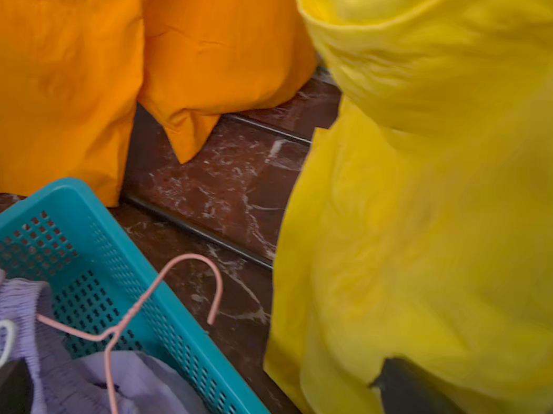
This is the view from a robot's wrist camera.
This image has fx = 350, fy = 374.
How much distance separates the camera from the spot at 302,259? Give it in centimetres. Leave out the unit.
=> 38.0
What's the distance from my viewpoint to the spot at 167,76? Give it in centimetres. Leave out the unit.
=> 44.5
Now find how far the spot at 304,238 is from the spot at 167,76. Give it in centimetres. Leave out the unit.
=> 26.4
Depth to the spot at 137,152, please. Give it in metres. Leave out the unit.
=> 0.507
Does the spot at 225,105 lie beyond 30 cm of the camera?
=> yes
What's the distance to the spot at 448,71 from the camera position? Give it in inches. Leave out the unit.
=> 4.8
